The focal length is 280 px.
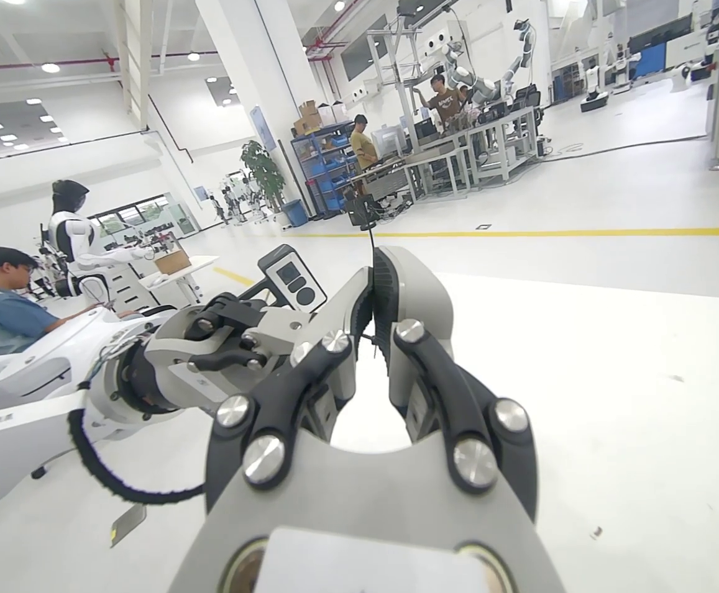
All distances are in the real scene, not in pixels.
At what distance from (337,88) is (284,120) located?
2781 millimetres

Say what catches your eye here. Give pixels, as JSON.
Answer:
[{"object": "zip tie", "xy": [371, 244]}]

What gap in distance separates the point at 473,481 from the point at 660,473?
1.152 ft

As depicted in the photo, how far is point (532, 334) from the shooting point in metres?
0.449

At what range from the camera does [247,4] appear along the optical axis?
3.881 meters

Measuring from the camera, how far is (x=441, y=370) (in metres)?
0.078

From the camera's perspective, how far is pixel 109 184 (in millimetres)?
5844

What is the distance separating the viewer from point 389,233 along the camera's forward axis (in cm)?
343.4

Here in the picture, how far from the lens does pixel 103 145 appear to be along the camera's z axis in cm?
574.3

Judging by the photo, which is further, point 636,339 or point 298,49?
point 298,49

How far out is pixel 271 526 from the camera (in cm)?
5.6

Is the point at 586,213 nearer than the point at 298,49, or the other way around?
the point at 586,213

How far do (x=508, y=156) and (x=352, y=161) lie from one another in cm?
244.1

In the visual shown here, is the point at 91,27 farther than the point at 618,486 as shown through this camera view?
Yes

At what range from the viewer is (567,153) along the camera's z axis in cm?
357.0

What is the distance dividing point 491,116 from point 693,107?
8.403 ft

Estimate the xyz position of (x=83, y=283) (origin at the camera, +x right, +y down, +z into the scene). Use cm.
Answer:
(-210.3, -12.3, 222.4)

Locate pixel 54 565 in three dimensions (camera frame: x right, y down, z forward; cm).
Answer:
(-122.1, 106.7, 128.4)
